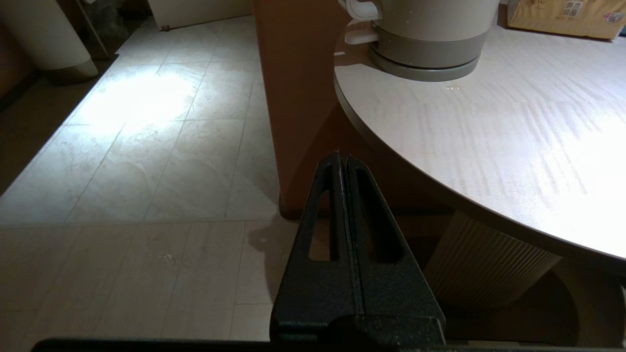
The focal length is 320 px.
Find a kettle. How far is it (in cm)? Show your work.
Pixel: (424, 37)
Edge pixels: (345, 40), (484, 40)
Apparent size = 484 − 345 = 139 px
True size ≈ 15.5 cm
Distance = focal length × true size / apparent size = 320 × 15.5 / 139 = 35.7 cm
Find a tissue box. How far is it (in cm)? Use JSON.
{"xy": [592, 18], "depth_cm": 41.9}
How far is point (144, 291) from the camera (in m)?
0.933
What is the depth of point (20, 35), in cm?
144.9
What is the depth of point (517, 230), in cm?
24.7
